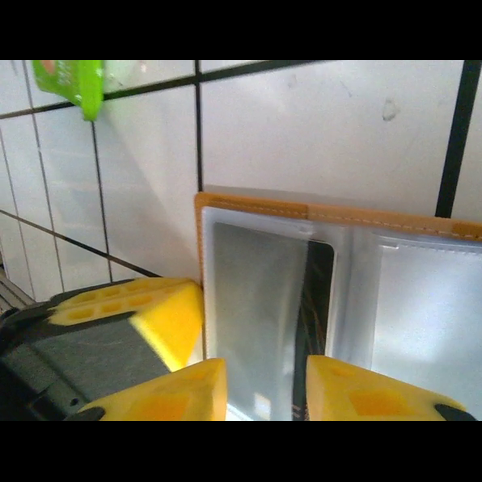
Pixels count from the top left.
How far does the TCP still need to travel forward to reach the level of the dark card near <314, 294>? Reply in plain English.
Roughly 2.3 cm.
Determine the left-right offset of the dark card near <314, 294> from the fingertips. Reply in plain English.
From here, 1.7 cm right.
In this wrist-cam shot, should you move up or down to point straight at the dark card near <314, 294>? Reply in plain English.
Move the hand up.
